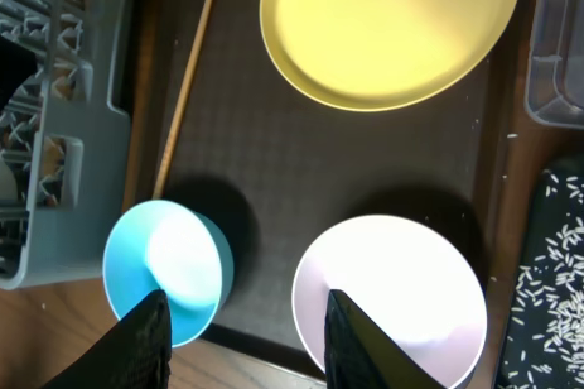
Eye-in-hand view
Q1. What translation of the gripper, in its own frame, lands the fingertips on the yellow plate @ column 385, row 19 (centimeters)?
A1. right: 10.9, then up: 5.0, then forward: 26.7

Q2. How far away along the pointing direction is the white bowl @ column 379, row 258 from the gripper fingertips (centimeters)? Just the number.
A2. 17.2

Q3. Compute the distance along the gripper's forward axis from the finger tips to the dark brown tray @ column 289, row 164. [centimeters] Just the number.
A3. 24.4

Q4. What lateral correction lines the TCP up with the white bowl (centimeters)?
A4. right: 9.7

Q5. What's the left-right separation from the fingertips to the dark brown tray (centimeters)?
A5. right: 3.8

